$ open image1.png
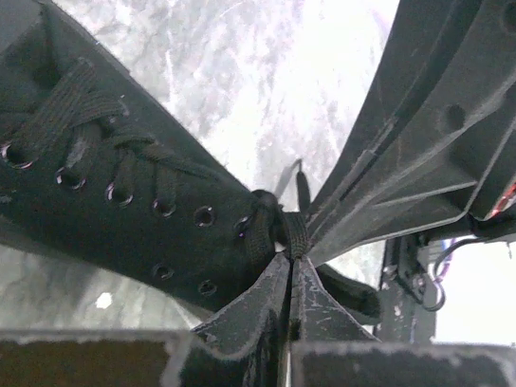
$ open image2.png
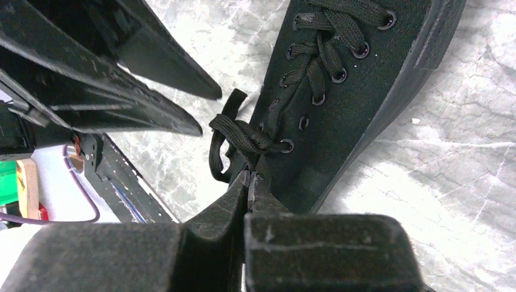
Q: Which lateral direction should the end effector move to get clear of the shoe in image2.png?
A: left
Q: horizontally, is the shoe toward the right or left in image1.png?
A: left
